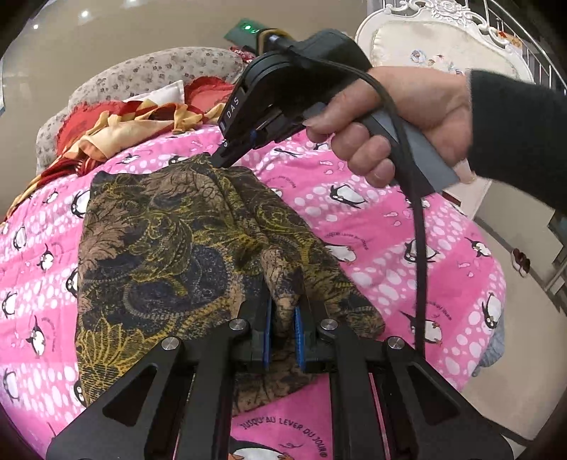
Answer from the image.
Query: From the camera, how far is point (369, 343)? Use cm. Roughly is fine. Write numbers in words.
Result: seven centimetres
Query: If you measured from the camera, how much farther would point (403, 291) be than point (433, 345)? Use cm. Roughly is fine. Write numbers in words.
Result: five centimetres
Query: Tell me the distance between the camera and point (125, 111). Use cm. Roughly is fine. Write numbers in words.
Result: forty-one centimetres
Query: For the log: distance between point (433, 345) and point (403, 237)? Use cm. Roughly is fine. Write numbers in words.
Result: fifteen centimetres
Query: For this image, determine the depth of point (431, 126). Use cm. Roughly is fine. Write numbers in words.
Result: ten centimetres
Query: How far is point (403, 237) from me, looking through this camera? Use cm. Roughly is fine. Write numbers in words.
Result: twenty-six centimetres
Query: How far into the scene is point (277, 413), counting from the camera? Use cm. Roughly is fine. Write numbers in words.
Result: ten centimetres
